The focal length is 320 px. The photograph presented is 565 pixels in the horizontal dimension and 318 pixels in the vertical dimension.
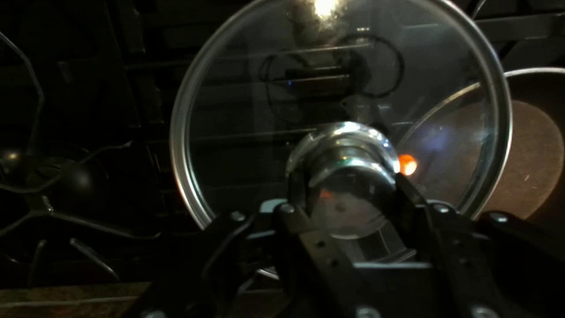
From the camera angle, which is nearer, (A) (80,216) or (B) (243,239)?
(B) (243,239)

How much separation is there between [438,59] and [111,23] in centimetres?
25.5

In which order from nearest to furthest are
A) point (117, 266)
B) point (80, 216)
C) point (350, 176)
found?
point (350, 176), point (80, 216), point (117, 266)

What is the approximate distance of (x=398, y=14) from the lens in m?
0.161

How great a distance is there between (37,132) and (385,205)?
0.297 metres

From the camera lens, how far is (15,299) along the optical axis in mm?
448

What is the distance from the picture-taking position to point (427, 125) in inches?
7.69

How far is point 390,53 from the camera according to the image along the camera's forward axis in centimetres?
17.7

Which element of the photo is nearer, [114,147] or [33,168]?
[114,147]

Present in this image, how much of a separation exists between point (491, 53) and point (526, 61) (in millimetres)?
163

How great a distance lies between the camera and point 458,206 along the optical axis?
0.656 ft

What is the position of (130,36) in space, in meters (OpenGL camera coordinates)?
(-0.132, 0.106, -0.277)

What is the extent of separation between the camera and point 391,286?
88mm

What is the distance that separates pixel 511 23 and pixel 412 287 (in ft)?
0.899

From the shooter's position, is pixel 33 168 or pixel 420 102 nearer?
pixel 420 102

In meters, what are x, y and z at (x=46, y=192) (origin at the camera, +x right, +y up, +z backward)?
(-0.232, -0.032, -0.317)

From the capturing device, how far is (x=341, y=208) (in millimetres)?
151

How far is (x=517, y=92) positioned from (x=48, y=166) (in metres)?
0.431

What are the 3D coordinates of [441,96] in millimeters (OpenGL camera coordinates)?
(90, 36, -185)

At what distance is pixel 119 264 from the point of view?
38.5 cm

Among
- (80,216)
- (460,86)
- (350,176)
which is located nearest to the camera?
(350,176)

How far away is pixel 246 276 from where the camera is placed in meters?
0.118
